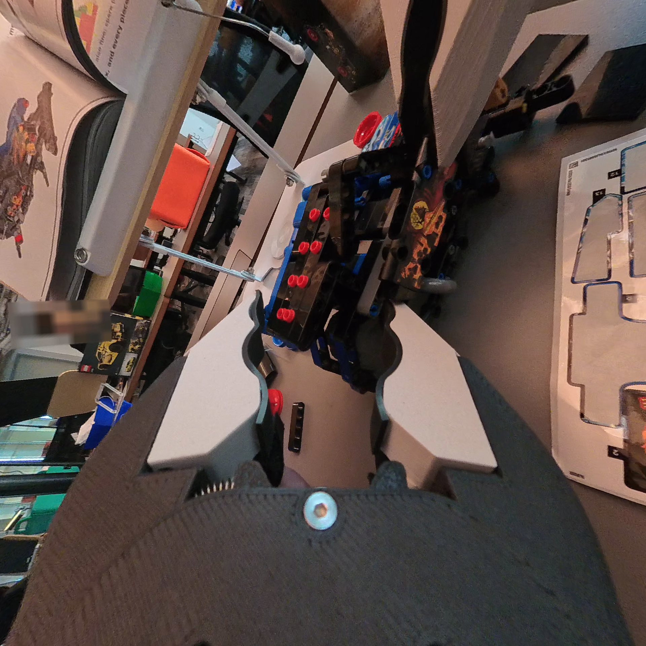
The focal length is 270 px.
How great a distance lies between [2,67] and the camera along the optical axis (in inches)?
8.06

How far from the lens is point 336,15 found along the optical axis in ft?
0.796

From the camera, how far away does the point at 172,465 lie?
60 mm

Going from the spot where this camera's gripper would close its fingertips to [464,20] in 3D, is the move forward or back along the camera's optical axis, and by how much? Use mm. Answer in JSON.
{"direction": "back", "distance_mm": 77}

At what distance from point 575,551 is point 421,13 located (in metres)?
0.151

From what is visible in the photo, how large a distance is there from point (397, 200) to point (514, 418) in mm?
88

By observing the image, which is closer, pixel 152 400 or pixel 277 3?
pixel 152 400

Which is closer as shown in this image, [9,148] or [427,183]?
[427,183]

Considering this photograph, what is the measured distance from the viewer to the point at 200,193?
1509 millimetres

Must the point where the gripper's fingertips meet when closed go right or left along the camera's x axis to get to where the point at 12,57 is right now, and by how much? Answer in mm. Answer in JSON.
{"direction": "left", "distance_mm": 234}

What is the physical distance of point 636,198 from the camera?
0.108 m

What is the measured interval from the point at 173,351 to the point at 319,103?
1.782 m

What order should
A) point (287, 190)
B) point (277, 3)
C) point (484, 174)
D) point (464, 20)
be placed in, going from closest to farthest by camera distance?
1. point (464, 20)
2. point (484, 174)
3. point (277, 3)
4. point (287, 190)

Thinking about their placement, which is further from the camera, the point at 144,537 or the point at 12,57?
the point at 12,57

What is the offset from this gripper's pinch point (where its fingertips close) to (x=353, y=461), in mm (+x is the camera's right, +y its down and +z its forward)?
(20, 106, 26)

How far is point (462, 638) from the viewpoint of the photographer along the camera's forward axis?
0.037 meters

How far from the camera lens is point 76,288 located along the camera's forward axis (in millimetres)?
233

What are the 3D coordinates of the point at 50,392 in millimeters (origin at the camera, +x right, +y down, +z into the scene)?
(-1540, 394, 1530)

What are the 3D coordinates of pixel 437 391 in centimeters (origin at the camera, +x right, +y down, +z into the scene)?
(3.3, 2.0, 7.8)

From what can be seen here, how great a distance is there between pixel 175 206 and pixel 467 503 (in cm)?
177.0

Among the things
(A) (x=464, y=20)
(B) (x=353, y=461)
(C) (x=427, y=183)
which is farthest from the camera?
(B) (x=353, y=461)

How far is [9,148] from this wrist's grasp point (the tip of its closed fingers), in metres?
0.275

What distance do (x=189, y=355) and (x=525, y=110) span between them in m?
0.190

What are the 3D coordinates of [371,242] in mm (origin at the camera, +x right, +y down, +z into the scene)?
(22, -36, 122)

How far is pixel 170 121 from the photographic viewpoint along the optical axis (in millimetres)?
212

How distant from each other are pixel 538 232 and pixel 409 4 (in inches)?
4.22

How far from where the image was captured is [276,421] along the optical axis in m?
0.249
